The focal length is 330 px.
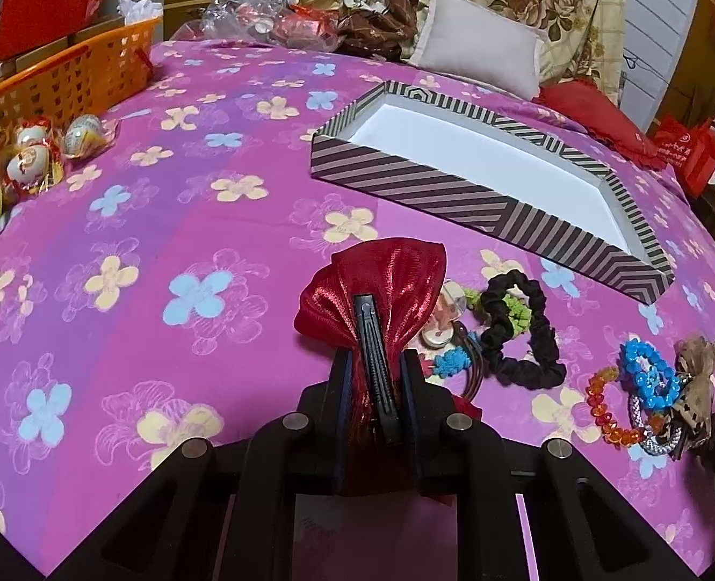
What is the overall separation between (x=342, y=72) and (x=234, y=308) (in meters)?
0.505

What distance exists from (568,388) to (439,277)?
11.2cm

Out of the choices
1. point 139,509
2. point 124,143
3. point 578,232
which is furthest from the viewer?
point 124,143

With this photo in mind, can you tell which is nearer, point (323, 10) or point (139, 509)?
point (139, 509)

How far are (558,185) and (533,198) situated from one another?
3.18 inches

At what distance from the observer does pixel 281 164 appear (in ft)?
0.832

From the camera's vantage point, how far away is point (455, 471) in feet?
0.203

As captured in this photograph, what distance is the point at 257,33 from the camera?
0.661 metres

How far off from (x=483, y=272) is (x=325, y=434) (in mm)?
166

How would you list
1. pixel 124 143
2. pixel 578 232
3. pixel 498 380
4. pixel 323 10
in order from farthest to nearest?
pixel 323 10 > pixel 124 143 > pixel 578 232 > pixel 498 380

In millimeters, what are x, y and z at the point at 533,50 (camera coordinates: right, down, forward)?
(568, -788, 756)

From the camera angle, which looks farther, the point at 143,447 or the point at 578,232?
the point at 578,232

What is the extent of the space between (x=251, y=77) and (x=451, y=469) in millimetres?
540

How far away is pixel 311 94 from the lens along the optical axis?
1.202 ft

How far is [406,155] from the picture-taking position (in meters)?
0.290

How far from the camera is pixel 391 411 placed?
96 millimetres

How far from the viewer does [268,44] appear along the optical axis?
62.0 cm

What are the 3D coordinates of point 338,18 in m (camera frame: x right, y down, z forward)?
(-0.067, -0.780, 0.715)

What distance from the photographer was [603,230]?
280mm

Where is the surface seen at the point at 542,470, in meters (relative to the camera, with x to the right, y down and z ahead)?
(0.041, 0.042, 0.059)

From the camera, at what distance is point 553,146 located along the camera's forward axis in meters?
0.347

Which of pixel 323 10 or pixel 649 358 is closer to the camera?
pixel 649 358

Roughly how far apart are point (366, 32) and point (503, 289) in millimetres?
868
